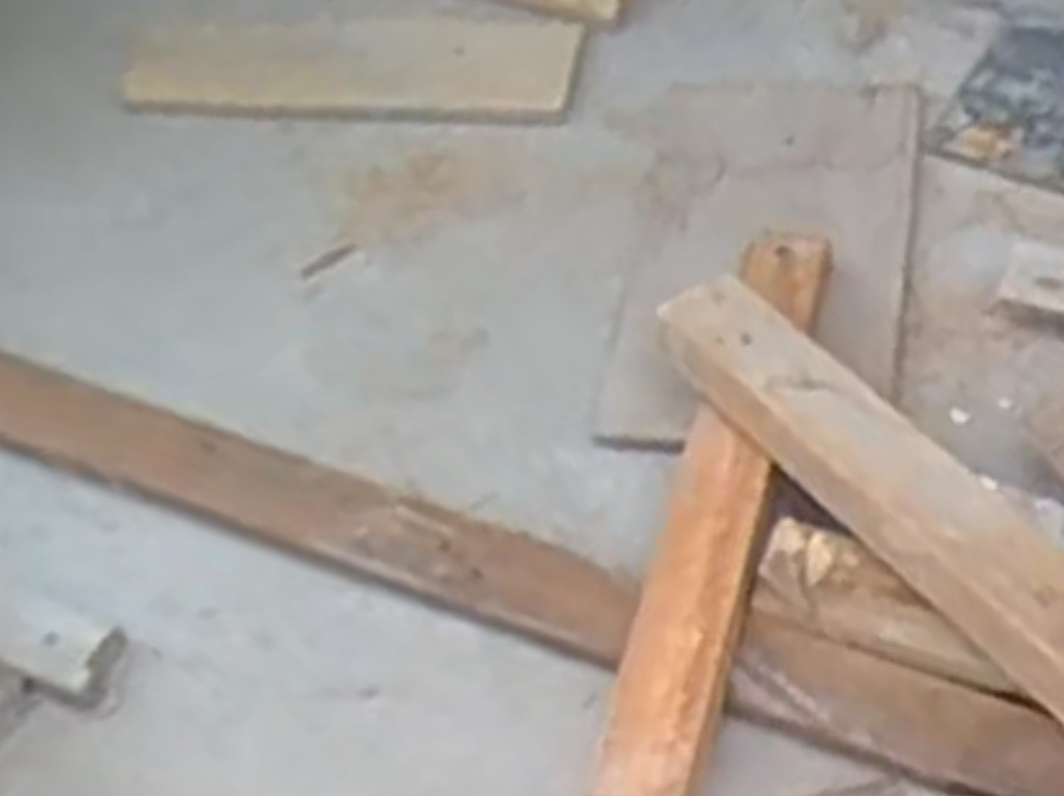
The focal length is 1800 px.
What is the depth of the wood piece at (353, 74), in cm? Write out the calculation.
Edges: (133, 60), (576, 71)
Physical span ≈ 36.5 cm
Span in the image = √((576 - 133)² + (71 - 60)²) = 443 px
Depth = focal length × physical span / span in the image = 1800 × 36.5 / 443 = 148.3 cm
